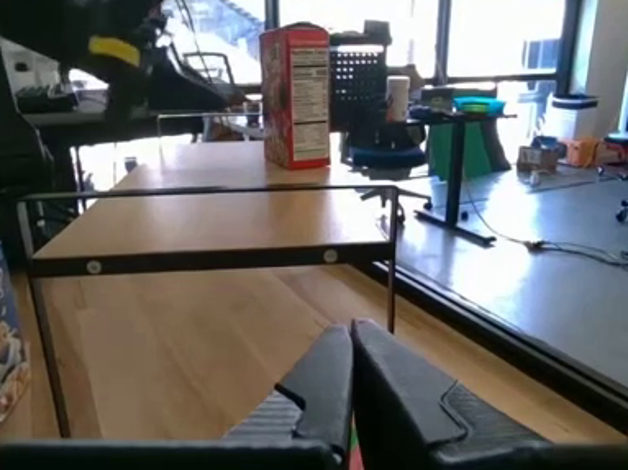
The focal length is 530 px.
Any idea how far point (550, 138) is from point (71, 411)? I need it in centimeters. 478.3 cm.
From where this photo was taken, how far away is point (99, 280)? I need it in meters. 0.623 m.
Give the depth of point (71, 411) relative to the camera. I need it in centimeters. 38.6 cm.
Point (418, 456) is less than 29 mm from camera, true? No.
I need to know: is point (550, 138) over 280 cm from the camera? Yes.
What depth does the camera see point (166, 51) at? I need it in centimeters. 48.0 cm.
